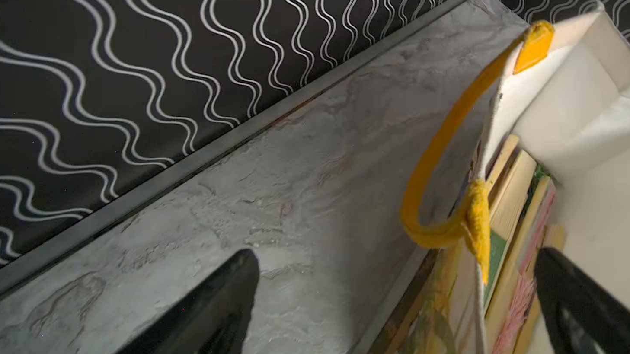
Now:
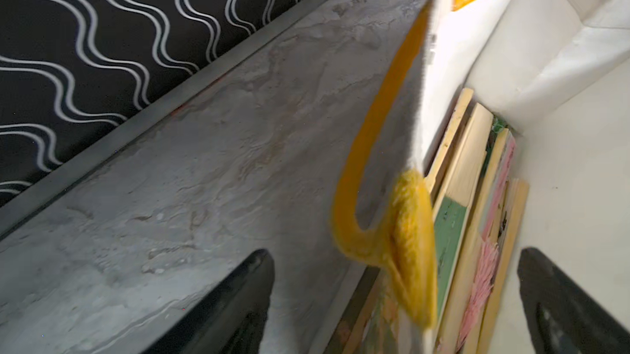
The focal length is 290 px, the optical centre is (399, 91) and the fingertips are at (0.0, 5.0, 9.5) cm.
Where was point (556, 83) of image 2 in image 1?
[598, 140]
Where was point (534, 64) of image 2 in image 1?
[577, 122]
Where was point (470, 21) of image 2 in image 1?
[523, 81]
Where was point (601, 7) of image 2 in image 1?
out of view
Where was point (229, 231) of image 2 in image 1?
[308, 224]
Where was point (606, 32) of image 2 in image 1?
out of view
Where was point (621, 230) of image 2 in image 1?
out of view
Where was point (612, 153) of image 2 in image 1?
out of view
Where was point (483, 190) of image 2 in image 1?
[522, 229]
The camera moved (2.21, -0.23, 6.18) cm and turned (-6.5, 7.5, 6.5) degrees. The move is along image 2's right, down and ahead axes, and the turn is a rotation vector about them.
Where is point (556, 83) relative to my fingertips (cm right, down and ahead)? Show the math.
In image 1: (598, 140)
Lens distortion: small
Without the rotation = (598, 140) rotated by (6.5, -7.5, -6.5) degrees = (547, 85)
Parallax in x = 547 - 556 = -9 px, too small to triangulate
Estimated depth: about 27.5 cm
Right of the camera = (x - centre x) * depth / focal length = (556 - 399) * 27.5 / 290 = 14.9 cm
Down from the camera = (y - centre y) * depth / focal length = (83 - 91) * 27.5 / 290 = -0.8 cm
Offset = (right, down, depth) - fingertips = (14.9, -0.8, 27.5) - (0.0, 5.0, 9.5) = (14.9, -5.8, 18.0) cm
Between the fingers? no
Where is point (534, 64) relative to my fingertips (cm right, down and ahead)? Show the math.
In image 1: (577, 122)
Lens distortion: small
Without the rotation = (577, 122) rotated by (6.5, -7.5, -6.5) degrees = (529, 71)
Parallax in y = 71 - 64 = 7 px, too small to triangulate
Estimated depth: about 26.5 cm
Right of the camera: about 12.3 cm
Down from the camera: about -2.3 cm
Offset = (right, down, depth) - fingertips = (12.3, -2.3, 26.5) - (0.0, 5.0, 9.5) = (12.3, -7.3, 17.0) cm
Between the fingers? no
